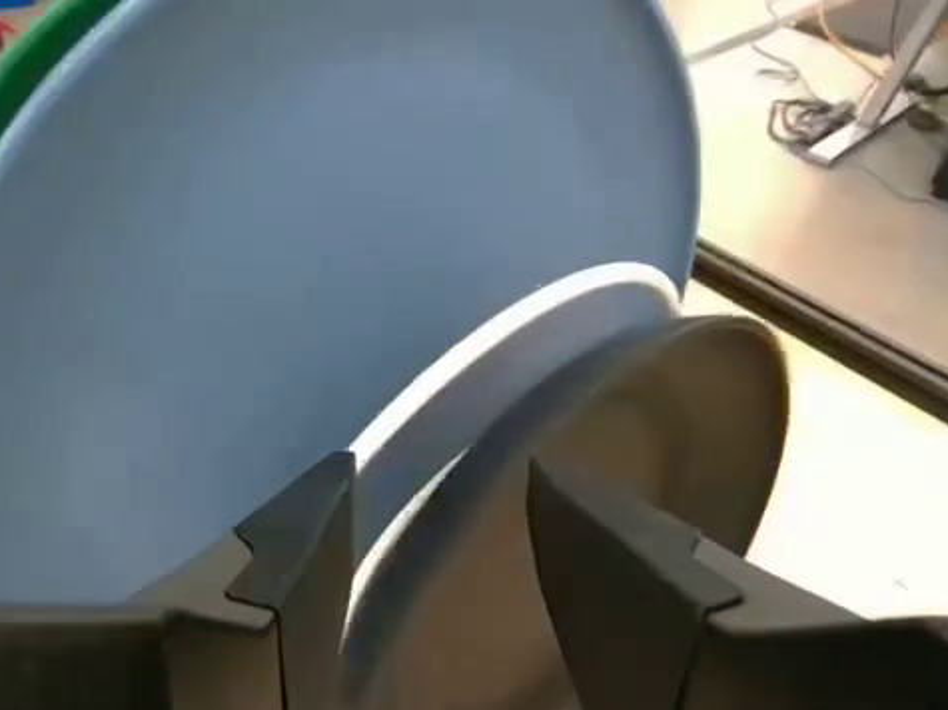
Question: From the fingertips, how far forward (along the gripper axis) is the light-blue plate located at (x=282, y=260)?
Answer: 1.7 in

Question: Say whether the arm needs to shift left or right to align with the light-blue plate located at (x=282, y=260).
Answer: left

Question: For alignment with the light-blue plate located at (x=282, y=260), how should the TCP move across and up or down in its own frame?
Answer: left by 1.3 in, then up by 1.1 in

